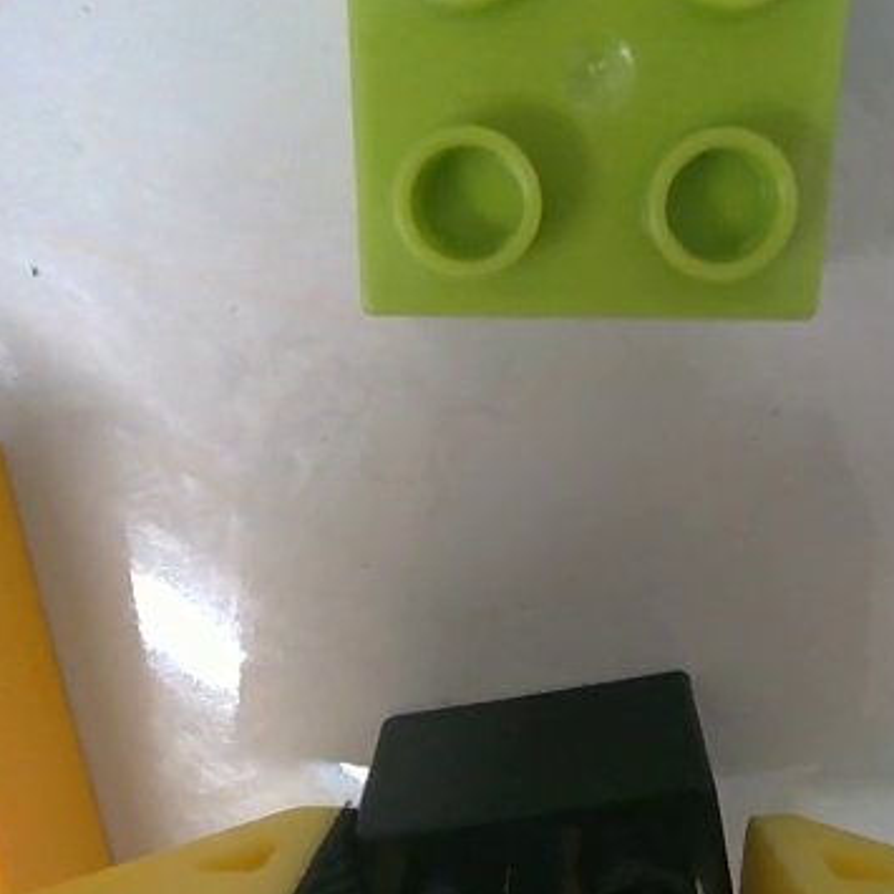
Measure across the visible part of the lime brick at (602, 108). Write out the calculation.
Physical size ≈ 3.1 cm
Opposite edges: (351, 108), (837, 108)
Apparent size = 837 − 351 = 486 px
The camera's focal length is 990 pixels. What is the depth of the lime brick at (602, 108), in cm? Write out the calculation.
Depth = focal length × physical size ÷ apparent size = 990 × 3.1 ÷ 486 = 6.3 cm
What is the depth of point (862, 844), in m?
0.082
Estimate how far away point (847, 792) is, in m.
0.103
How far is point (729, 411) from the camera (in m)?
0.089
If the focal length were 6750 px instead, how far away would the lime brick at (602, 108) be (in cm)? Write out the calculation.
Depth = focal length × physical size ÷ apparent size = 6750 × 3.1 ÷ 486 = 43.1 cm
